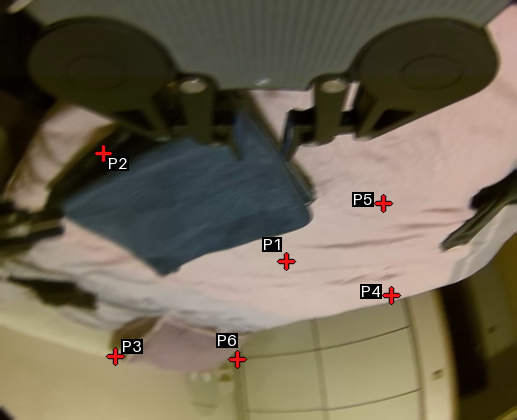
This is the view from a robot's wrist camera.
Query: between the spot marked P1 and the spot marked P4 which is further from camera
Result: spot marked P4
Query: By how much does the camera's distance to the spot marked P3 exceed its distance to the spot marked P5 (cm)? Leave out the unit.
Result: 58.5
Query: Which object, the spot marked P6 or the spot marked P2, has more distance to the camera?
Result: spot marked P6
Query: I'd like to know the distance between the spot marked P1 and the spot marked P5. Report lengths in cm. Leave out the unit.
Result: 25.4
